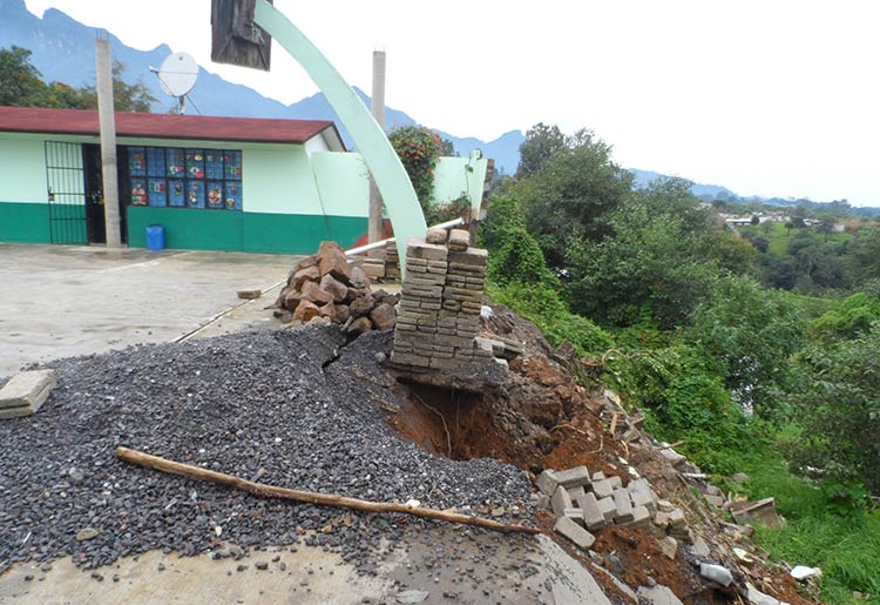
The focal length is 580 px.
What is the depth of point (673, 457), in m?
7.477
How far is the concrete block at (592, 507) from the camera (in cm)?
386.3
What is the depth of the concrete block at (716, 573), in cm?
423.8
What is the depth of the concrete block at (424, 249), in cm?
508.2
